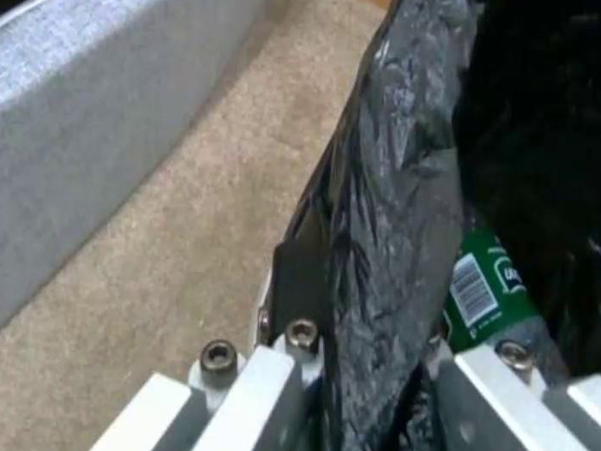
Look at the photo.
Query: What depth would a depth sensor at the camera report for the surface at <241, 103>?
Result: 53.2 centimeters
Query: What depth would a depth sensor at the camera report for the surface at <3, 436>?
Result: 33.1 centimeters
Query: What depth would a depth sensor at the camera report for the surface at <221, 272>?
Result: 42.6 centimeters
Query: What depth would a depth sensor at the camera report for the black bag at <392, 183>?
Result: 10.1 centimeters
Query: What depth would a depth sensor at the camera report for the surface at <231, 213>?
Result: 45.9 centimeters
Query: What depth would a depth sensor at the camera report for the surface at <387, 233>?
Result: 10.0 centimeters
